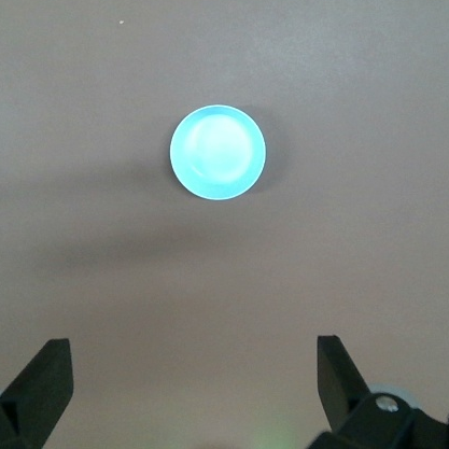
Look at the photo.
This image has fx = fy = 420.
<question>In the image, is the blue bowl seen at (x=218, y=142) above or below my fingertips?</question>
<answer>above</answer>
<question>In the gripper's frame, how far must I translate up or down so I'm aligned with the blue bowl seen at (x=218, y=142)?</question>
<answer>80 millimeters up</answer>
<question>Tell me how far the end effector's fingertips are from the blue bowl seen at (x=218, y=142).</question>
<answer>419 millimeters</answer>
